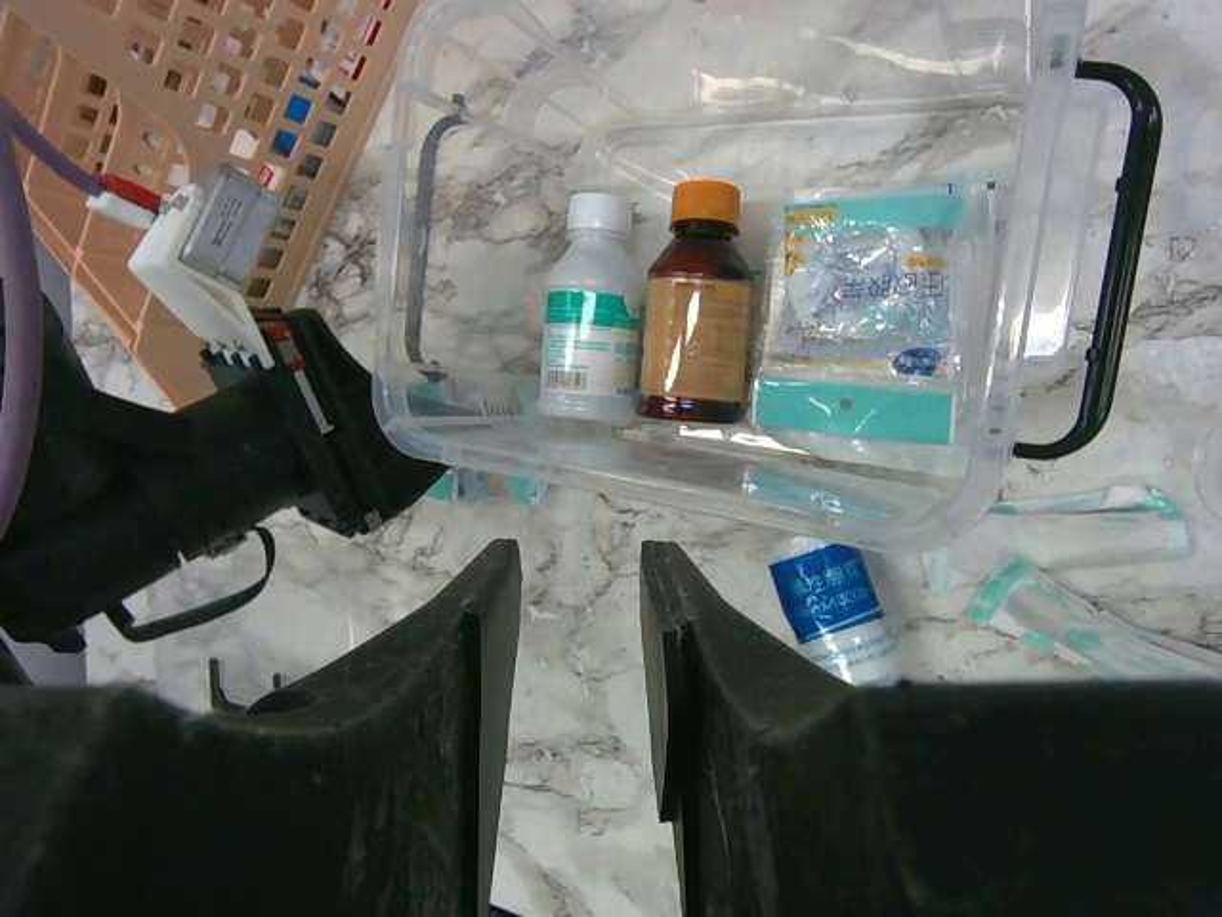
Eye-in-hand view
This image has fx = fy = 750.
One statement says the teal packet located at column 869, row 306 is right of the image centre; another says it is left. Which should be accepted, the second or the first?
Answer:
The first.
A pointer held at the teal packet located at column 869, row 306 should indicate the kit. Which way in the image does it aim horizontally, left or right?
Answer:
Left.
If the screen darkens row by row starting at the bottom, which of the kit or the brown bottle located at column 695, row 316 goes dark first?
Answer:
The kit.
